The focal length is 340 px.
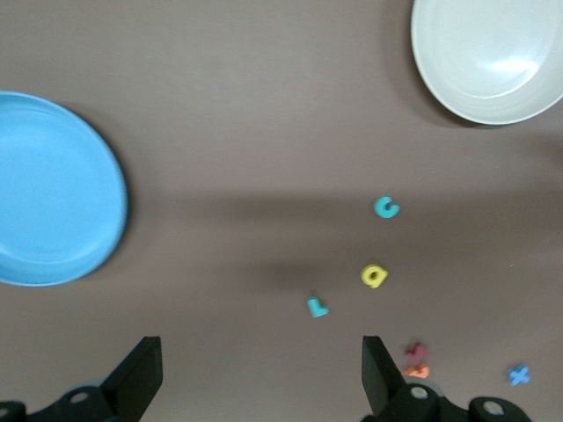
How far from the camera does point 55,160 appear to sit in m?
0.356

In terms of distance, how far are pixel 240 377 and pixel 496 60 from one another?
47.8cm

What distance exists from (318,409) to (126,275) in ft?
1.002

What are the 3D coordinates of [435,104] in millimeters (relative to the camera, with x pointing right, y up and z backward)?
(168, 123, -376)

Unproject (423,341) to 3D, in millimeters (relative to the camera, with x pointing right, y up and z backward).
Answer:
(183, -166, -445)

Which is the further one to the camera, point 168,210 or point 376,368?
point 168,210

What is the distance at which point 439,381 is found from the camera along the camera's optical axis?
18.18 inches

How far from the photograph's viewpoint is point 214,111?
1.186ft

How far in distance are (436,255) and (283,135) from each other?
237mm

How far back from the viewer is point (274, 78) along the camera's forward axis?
1.175 ft

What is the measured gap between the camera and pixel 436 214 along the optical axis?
0.406 metres

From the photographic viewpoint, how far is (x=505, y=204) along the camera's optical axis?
40.8cm

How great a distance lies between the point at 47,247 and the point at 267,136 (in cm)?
27.3

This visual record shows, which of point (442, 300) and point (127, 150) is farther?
point (442, 300)

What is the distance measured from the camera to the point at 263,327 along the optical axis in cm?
42.3

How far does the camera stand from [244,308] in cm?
41.6

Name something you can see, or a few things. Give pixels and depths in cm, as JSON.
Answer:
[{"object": "blue plate", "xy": [53, 189], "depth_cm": 36.3}]
